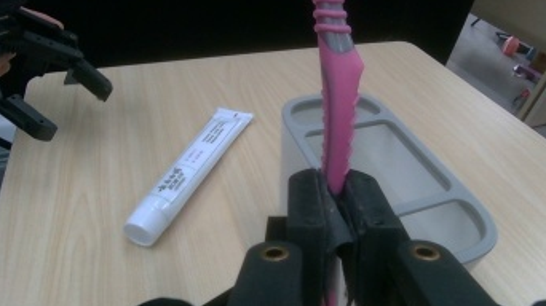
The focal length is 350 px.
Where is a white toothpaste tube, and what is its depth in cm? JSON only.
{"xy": [154, 214], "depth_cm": 26.9}
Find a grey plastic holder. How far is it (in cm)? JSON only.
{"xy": [441, 212], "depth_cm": 20.0}
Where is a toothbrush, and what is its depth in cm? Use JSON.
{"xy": [340, 58], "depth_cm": 8.4}
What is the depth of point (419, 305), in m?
0.060
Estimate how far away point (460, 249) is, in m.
0.189
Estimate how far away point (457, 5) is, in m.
1.218
